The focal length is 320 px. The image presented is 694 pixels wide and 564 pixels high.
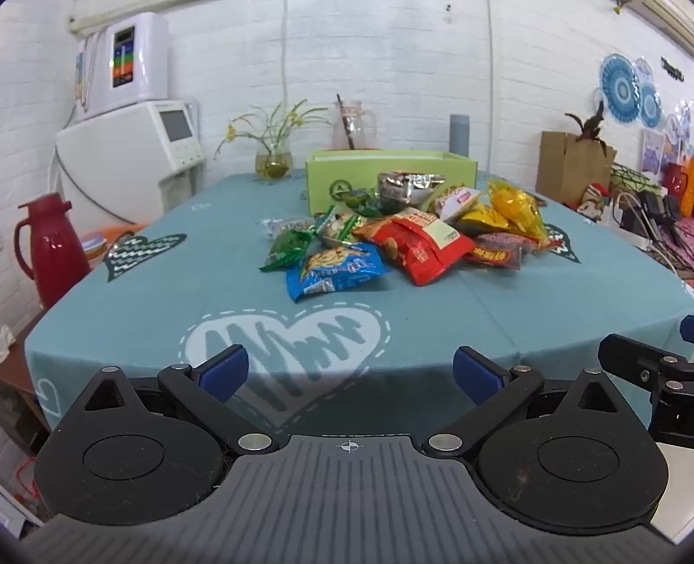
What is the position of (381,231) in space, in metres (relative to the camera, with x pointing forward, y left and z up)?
(0.343, -0.029, 0.043)

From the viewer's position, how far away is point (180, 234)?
18.40 inches

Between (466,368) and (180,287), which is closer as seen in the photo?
(466,368)

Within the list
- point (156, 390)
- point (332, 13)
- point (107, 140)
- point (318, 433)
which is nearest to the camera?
point (156, 390)

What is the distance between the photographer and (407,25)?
0.797 m

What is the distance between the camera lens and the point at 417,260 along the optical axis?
1.027 feet

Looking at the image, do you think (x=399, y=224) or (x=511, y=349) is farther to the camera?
(x=399, y=224)

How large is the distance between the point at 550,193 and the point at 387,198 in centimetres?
85.6

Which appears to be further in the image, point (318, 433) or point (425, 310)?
point (425, 310)

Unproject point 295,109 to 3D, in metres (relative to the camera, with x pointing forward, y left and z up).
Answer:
(0.841, 0.170, 0.469)

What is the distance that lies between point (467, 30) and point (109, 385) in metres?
1.194

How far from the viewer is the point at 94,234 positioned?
2.267 feet

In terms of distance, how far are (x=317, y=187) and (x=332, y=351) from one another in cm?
33.2

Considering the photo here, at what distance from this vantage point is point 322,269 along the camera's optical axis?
11.70 inches

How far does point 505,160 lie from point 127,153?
1.204 m

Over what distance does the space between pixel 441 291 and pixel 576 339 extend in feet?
0.453

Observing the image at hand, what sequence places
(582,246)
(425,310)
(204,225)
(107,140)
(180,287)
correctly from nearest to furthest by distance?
(425,310) → (180,287) → (582,246) → (204,225) → (107,140)

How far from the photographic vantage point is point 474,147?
987mm

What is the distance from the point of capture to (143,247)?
0.422 m

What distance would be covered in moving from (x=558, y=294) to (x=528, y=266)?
64 mm

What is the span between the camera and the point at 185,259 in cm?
37.9

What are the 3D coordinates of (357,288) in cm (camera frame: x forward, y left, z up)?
(31.3, -0.3, -1.6)

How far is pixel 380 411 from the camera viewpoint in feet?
0.704
